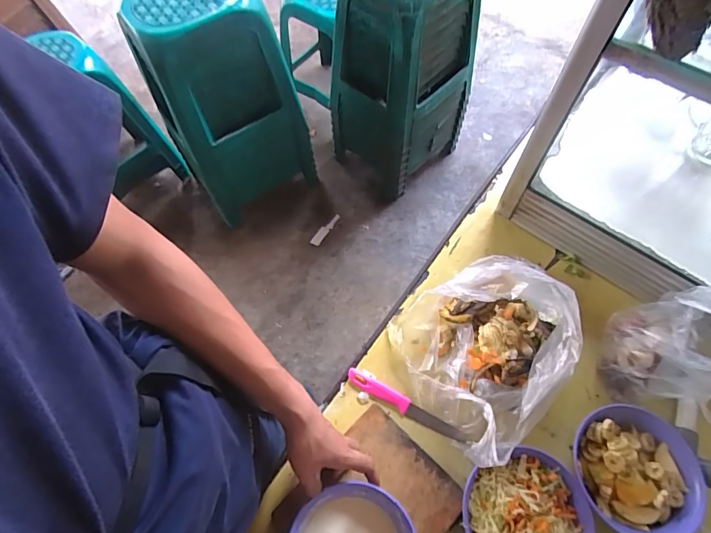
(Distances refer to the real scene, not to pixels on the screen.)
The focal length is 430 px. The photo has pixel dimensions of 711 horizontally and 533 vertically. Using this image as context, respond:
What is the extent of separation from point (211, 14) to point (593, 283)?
110.9 cm

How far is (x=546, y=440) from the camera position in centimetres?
60.7

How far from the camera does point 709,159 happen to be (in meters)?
0.717

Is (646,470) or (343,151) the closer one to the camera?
(646,470)

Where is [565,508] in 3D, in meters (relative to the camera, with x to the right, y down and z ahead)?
(0.258, 0.294, 0.543)

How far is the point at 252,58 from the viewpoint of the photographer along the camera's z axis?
1.207m

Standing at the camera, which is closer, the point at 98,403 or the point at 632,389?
the point at 98,403

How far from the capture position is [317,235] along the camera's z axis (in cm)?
168.4

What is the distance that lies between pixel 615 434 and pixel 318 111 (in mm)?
1807

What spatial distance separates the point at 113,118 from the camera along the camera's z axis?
314 mm

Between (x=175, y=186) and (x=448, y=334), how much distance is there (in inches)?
62.82

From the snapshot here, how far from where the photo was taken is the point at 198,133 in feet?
4.198

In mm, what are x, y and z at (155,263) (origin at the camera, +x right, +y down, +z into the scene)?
(-170, -4, 366)

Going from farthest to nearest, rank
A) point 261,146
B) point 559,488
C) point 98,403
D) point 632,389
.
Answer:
point 261,146, point 632,389, point 559,488, point 98,403

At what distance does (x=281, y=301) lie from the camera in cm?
158.6

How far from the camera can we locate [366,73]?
1350 millimetres

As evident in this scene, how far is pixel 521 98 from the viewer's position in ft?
7.224

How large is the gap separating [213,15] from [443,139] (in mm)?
1006

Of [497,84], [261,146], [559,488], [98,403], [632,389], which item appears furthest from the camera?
[497,84]

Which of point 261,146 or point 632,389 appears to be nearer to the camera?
point 632,389

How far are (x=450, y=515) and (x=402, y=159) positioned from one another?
121.9 cm

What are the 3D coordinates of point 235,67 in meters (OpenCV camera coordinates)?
(-0.340, -0.567, 1.189)

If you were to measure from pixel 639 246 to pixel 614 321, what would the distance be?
12.5 cm
